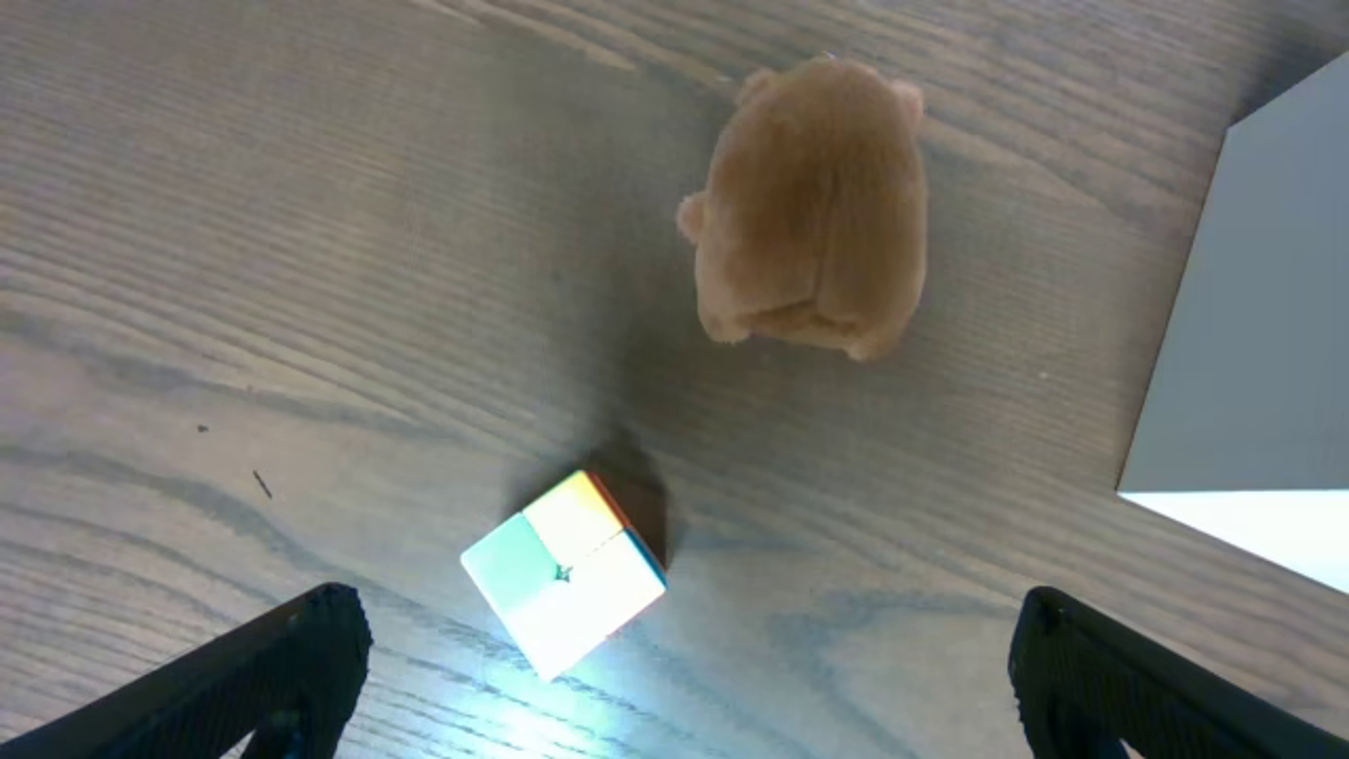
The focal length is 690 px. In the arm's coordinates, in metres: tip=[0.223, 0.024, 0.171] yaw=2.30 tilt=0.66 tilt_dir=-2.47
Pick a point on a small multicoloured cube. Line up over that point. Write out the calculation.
Small multicoloured cube: pixel (563, 570)
Spot straight below the gripper: (656, 562)
Offset right in the picture ≈ -0.030 m
Offset up in the picture ≈ -0.003 m
Picture right, in the arm's axes = (cos(yaw), sin(yaw)) = (cos(2.30), sin(2.30)) = (-0.666, 0.746)
Picture up, in the arm's axes = (-sin(yaw), cos(yaw)) = (-0.746, -0.666)
Move = offset right · picture right + offset up · picture up = -0.030 · (-0.666, 0.746) + (-0.003) · (-0.746, -0.666) = (0.022, -0.020) m
New position = tip + move = (0.223, 0.024) + (0.022, -0.020) = (0.245, 0.004) m
Length of the move = √(0.022² + (-0.020)²) = 0.030 m
Lined up to begin with (within 0.02 m)? 0.030 ≥ 0.02, so no
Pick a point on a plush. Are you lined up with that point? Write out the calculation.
Plush: pixel (804, 222)
Spot straight below the gripper: (656, 562)
Offset right in the picture ≈ 0.046 m
Offset up in the picture ≈ 0.110 m
Picture right, in the arm's axes = (cos(yaw), sin(yaw)) = (cos(2.30), sin(2.30)) = (-0.666, 0.746)
Picture up, in the arm's axes = (-sin(yaw), cos(yaw)) = (-0.746, -0.666)
Move = offset right · picture right + offset up · picture up = 0.046 · (-0.666, 0.746) + 0.110 · (-0.746, -0.666) = (-0.113, -0.039) m
New position = tip + move = (0.223, 0.024) + (-0.113, -0.039) = (0.110, -0.015) m
Length of the move = √((-0.113)² + (-0.039)²) = 0.120 m
Lined up (within 0.02 m)? 0.120 ≥ 0.02, so no
